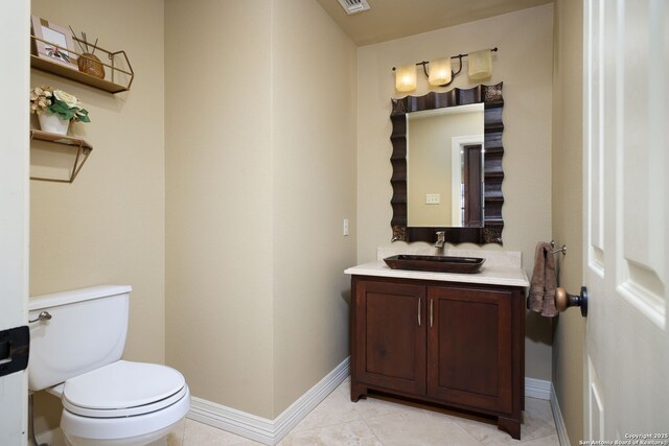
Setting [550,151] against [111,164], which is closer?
[111,164]

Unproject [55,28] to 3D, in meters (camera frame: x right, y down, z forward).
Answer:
(-1.33, -0.93, 1.70)

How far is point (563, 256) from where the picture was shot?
1.80 metres

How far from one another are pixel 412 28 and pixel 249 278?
6.98 ft

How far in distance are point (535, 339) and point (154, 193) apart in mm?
2669

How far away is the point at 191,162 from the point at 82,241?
72cm

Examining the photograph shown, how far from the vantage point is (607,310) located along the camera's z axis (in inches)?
23.6

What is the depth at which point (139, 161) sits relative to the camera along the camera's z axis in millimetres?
2141

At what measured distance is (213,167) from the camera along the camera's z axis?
2.11 meters

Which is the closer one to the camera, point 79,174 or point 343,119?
point 79,174

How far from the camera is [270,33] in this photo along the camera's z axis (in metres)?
1.93

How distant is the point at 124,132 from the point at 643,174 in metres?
2.32

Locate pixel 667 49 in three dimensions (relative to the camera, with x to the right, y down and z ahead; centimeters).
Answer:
(35, -18, 38)

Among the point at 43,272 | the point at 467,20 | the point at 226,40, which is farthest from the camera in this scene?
the point at 467,20

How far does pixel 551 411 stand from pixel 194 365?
222 cm

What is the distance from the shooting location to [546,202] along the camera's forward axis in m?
2.37

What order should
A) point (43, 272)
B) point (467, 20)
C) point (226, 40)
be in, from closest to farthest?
point (43, 272) → point (226, 40) → point (467, 20)

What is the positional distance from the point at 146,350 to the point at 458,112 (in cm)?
259

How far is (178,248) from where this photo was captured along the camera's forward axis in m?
2.24

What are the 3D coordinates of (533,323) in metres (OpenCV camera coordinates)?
(1.34, 0.68, 2.41)

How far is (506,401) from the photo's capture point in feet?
6.35

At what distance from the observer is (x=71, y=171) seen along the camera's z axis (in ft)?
5.99
